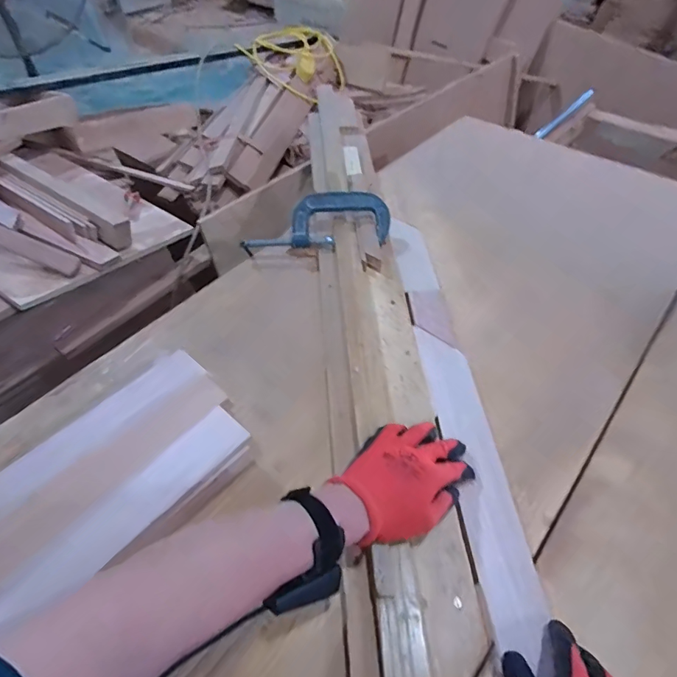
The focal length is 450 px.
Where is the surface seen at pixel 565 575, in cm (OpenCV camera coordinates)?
(24.2, 25.3, 47.4)

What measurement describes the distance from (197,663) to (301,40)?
2054 millimetres

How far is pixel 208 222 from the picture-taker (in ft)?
3.715

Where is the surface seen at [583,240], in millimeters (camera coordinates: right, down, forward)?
(493, -196, 907)

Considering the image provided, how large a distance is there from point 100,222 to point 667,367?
1.057 metres

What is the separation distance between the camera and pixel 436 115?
1481mm

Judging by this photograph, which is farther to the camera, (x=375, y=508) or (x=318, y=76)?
(x=318, y=76)

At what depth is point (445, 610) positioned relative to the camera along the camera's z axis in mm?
432

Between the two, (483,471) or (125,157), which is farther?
(125,157)

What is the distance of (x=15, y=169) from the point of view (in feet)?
3.679

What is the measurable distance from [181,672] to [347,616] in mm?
165

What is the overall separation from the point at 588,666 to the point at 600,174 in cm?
98.0

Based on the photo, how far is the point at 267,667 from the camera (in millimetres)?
424

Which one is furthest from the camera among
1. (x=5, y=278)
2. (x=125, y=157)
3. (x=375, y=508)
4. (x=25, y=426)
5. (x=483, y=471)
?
(x=125, y=157)

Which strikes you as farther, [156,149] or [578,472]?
[156,149]

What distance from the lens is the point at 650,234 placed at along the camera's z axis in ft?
2.876

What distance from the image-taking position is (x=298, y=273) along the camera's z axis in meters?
0.781

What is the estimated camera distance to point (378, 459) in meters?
0.467

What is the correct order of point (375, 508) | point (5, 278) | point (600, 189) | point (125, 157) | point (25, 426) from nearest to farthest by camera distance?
point (375, 508), point (25, 426), point (5, 278), point (600, 189), point (125, 157)

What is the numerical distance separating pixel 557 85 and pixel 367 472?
8.539ft

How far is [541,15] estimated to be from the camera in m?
2.175

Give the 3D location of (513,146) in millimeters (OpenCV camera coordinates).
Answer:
(420, -459, 1082)

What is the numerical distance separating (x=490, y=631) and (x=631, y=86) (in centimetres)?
206.5
